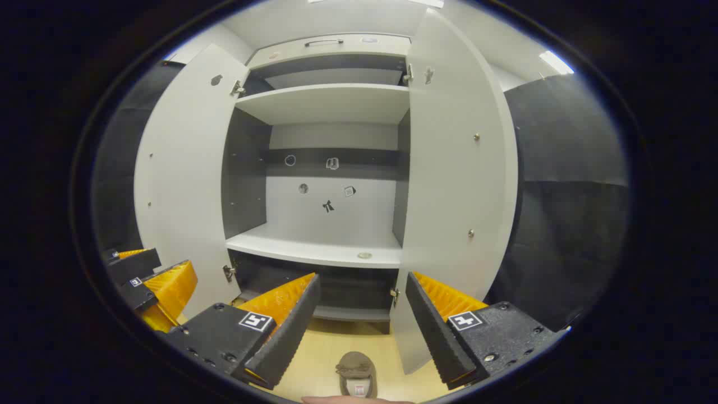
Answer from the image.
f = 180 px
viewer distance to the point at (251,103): 36.1 centimeters
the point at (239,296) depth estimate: 38.1 centimeters
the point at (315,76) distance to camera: 44.6 centimeters
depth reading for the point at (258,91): 41.1 centimeters
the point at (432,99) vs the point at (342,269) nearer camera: the point at (432,99)
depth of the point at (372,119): 54.4 centimeters
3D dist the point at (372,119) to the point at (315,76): 27.9 centimeters
